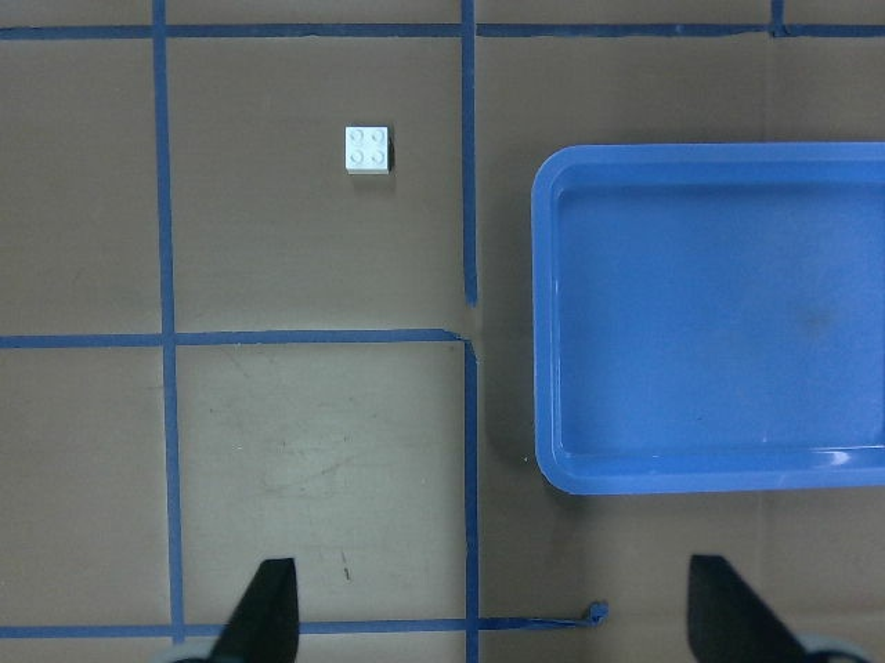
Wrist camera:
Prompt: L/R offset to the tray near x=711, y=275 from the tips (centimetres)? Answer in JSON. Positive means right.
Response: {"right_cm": 20.2}

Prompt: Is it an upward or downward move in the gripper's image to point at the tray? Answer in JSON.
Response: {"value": "up"}

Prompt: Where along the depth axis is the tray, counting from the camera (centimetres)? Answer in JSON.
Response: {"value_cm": 51.9}

